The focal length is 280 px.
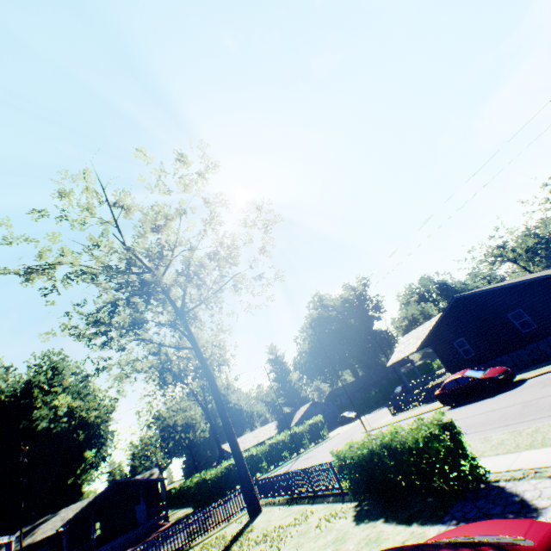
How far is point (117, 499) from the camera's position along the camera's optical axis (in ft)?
107

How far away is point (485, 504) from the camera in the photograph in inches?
252

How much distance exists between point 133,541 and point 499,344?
141 feet

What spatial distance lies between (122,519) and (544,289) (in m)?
51.7

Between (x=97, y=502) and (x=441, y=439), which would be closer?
(x=441, y=439)

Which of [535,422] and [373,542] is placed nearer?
[373,542]

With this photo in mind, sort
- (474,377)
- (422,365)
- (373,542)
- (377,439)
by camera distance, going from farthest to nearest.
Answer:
1. (422,365)
2. (474,377)
3. (377,439)
4. (373,542)

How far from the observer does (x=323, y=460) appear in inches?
909

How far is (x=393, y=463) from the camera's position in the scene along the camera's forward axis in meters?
8.84

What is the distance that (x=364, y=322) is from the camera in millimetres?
71000

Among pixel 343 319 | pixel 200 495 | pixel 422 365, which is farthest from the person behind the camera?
pixel 343 319

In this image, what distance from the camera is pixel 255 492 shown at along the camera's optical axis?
54.4 feet

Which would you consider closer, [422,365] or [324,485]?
[324,485]

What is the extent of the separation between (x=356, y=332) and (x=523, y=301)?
4849 cm

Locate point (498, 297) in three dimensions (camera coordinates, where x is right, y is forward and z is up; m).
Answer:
(17.75, 21.89, -1.74)

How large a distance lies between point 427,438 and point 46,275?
2233 cm

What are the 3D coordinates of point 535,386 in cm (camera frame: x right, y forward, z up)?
(1315, 1396, -561)

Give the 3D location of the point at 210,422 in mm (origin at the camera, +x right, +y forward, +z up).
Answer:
(-11008, 46656, -24859)

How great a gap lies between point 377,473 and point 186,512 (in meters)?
37.0

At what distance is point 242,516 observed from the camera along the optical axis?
17.2 m

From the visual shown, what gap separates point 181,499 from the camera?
5081 cm

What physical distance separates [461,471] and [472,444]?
3982 millimetres

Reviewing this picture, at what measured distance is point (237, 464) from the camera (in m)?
17.3
